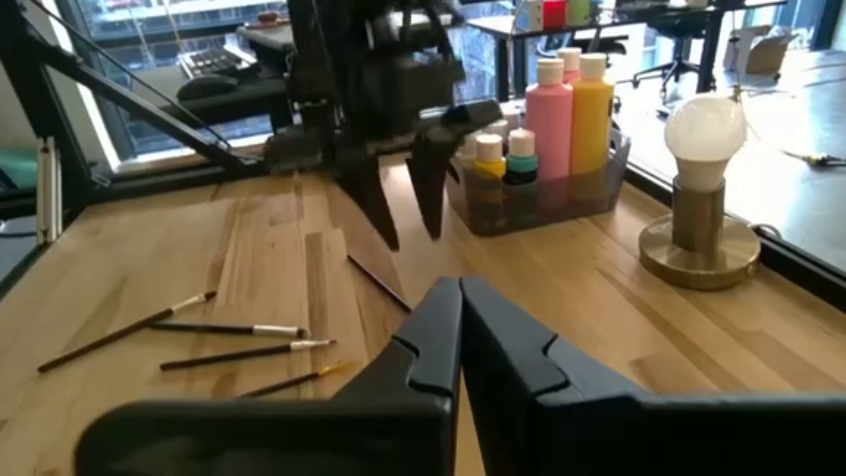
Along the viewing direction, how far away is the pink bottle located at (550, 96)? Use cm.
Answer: 49.3
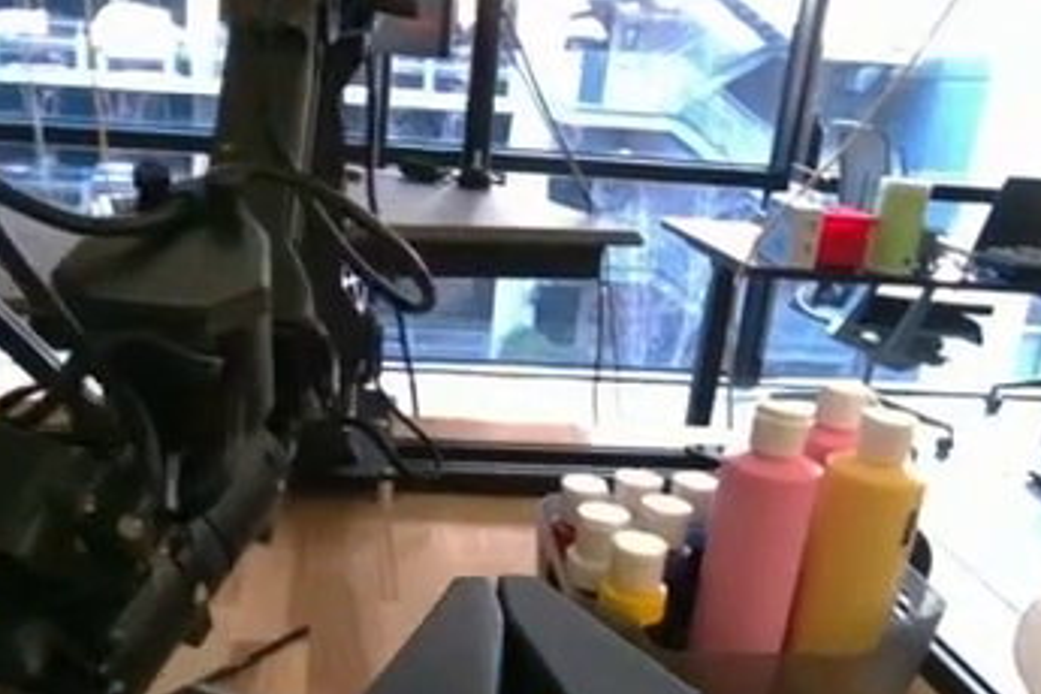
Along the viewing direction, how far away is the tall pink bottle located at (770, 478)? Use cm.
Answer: 48.5
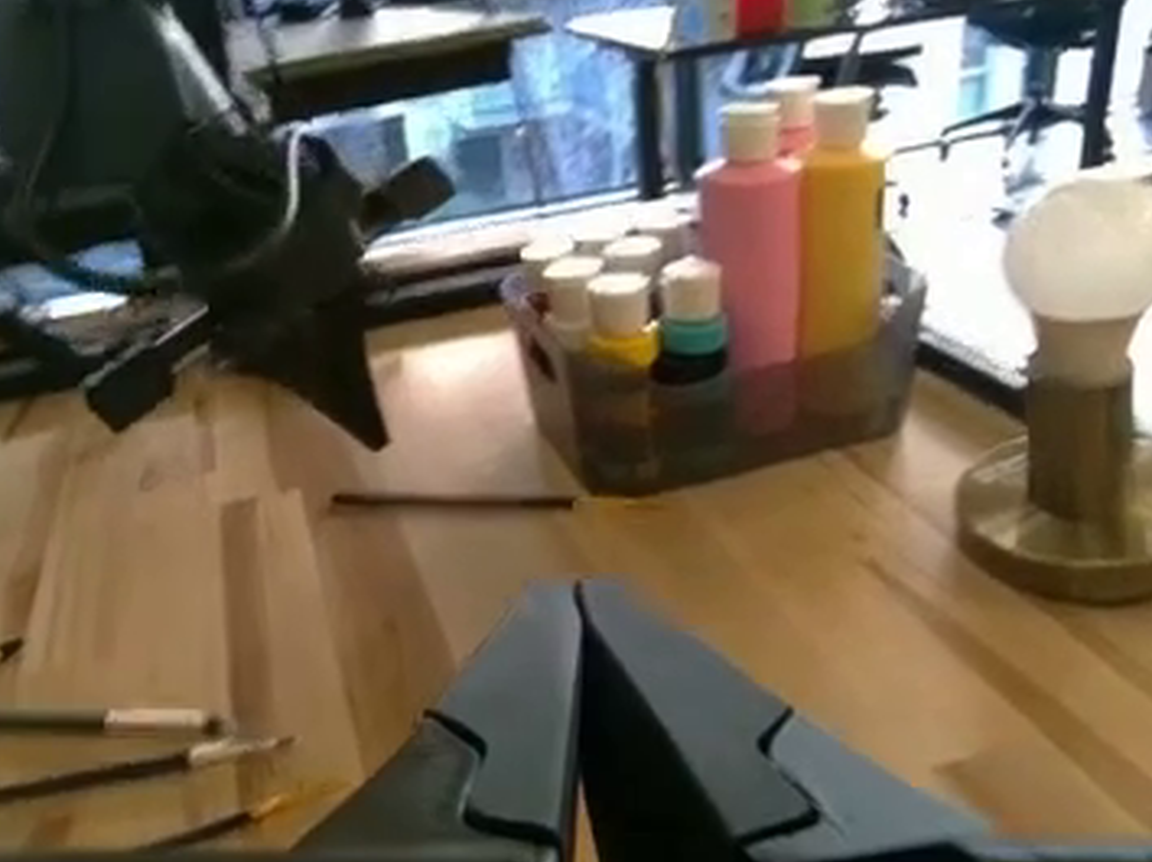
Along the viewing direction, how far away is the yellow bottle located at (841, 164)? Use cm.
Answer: 50.1
